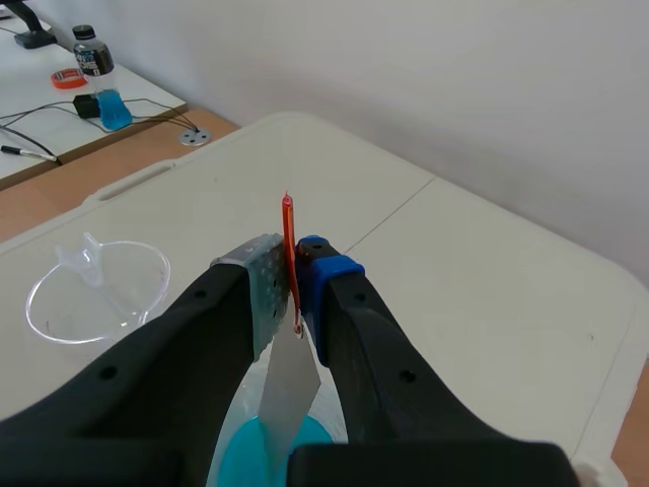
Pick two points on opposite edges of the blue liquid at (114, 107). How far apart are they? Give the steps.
True span ≈ 6.2 cm
Edges: (100, 115), (124, 103)
Span in the image = √((124 − 100)² + (115 − 103)²) = 27 px
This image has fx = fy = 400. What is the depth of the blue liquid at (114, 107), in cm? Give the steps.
Distance from the camera = focal length × true span / span in the image = 400 × 6.2 / 27 = 91.9 cm
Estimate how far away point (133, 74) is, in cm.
114.5
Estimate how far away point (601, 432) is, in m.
0.301
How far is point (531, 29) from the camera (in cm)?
47.4
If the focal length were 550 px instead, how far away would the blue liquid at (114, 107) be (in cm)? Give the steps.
Distance from the camera = focal length × true span / span in the image = 550 × 6.2 / 27 = 126.3 cm
